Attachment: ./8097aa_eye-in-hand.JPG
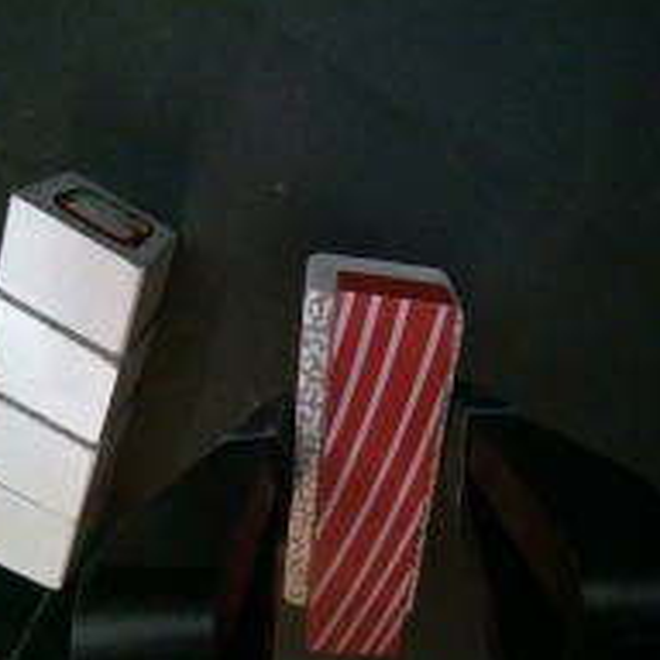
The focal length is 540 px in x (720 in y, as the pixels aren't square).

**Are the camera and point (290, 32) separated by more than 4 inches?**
yes

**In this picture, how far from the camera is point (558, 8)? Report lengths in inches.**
roughly 7.5 inches

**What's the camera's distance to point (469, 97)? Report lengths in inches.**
roughly 7.8 inches

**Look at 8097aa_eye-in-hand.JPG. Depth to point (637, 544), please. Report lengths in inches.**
roughly 2.8 inches

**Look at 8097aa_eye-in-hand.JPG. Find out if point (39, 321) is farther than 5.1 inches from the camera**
yes

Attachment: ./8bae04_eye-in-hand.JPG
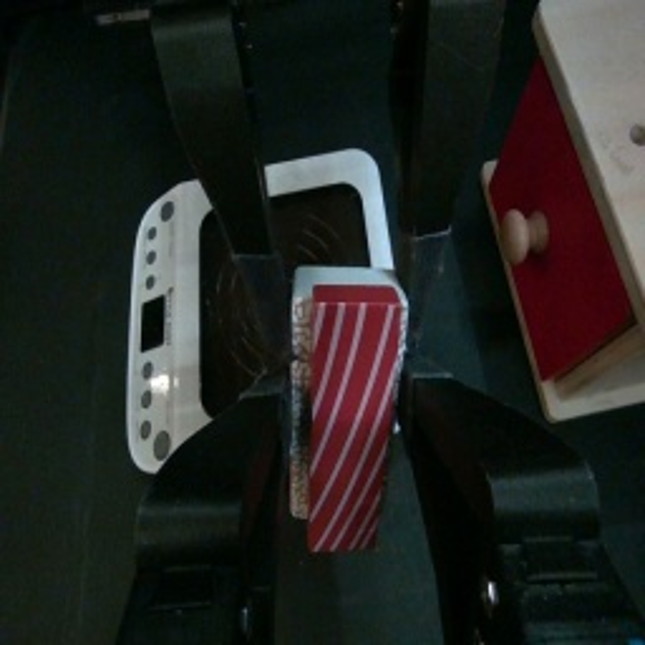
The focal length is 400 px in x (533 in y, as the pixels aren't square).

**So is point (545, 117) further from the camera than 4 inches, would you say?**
yes

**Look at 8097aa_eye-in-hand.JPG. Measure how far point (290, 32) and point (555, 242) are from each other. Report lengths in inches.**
roughly 4.5 inches

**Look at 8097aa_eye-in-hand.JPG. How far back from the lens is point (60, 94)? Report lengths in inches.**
roughly 8.1 inches

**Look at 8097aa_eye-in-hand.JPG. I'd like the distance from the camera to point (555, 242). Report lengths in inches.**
roughly 8.2 inches

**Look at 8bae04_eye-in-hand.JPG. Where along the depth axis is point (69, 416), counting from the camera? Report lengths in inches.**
roughly 10.5 inches

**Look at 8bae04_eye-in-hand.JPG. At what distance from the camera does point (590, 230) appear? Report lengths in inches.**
roughly 7.0 inches

